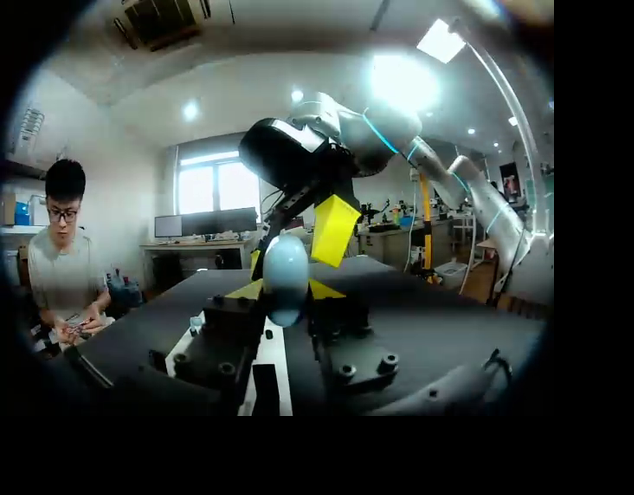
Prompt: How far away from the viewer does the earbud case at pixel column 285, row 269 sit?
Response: Roughly 0.10 m.

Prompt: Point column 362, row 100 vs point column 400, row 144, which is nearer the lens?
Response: Point column 400, row 144.

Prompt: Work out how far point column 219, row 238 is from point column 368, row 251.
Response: Roughly 1.82 m.

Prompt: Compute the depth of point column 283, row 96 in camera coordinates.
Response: Roughly 2.02 m.

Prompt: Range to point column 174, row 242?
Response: Roughly 2.26 m.

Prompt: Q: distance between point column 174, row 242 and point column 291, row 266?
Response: Roughly 2.73 m.

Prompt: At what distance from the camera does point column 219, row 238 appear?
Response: Roughly 2.31 m.

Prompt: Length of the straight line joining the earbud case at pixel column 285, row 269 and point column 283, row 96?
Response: Roughly 2.45 m.

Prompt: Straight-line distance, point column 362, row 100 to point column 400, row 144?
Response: Roughly 2.52 m.

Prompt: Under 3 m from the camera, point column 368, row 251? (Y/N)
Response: Y.

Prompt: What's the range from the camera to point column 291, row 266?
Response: Roughly 0.10 m.

